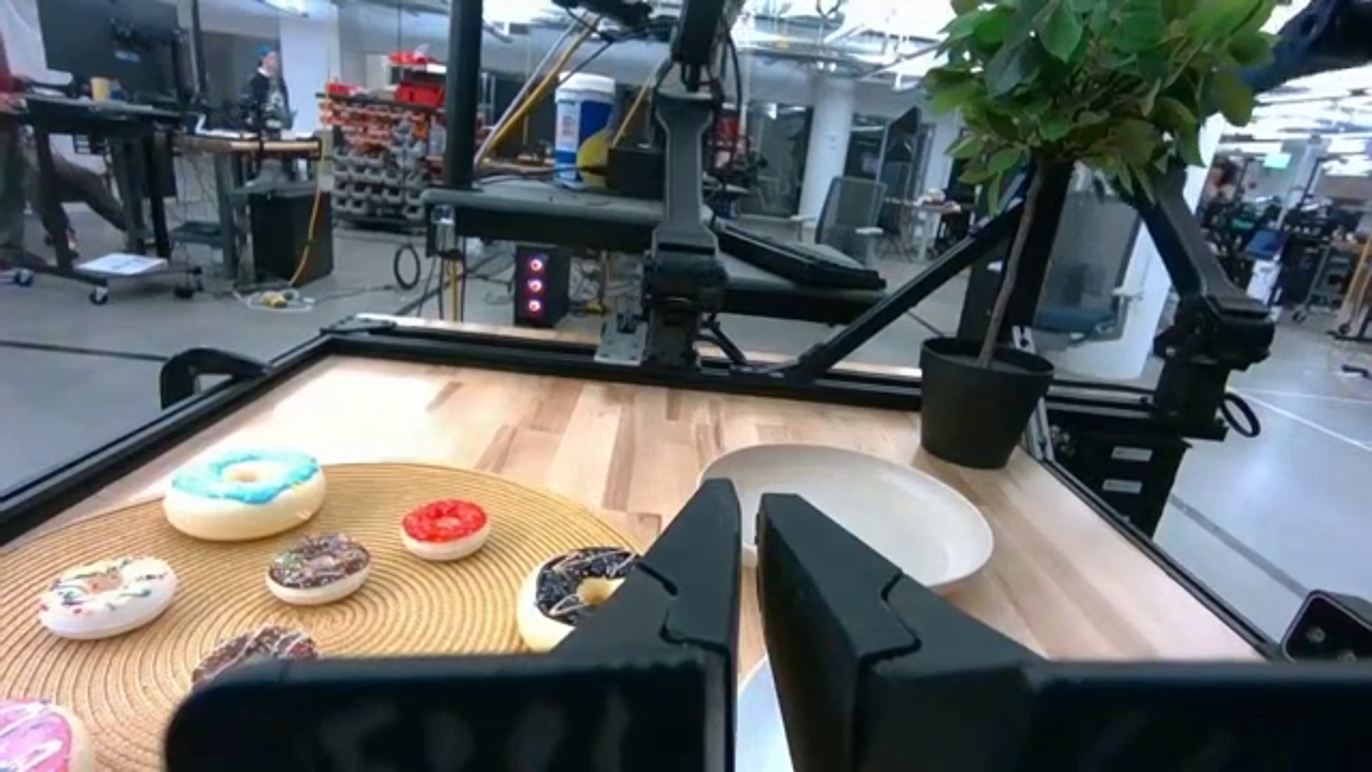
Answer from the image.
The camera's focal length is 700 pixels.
Q1. Which side edge of the image is the dark chocolate donut located at <592, 560> not nearer to than the light blue donut located at <198, 481>, right or left?
A1. left

Q2. Which direction word would guide someone correctly about where the dark chocolate donut located at <592, 560> is relative to the pale donut located at <241, 496>, left or right?
A2. right

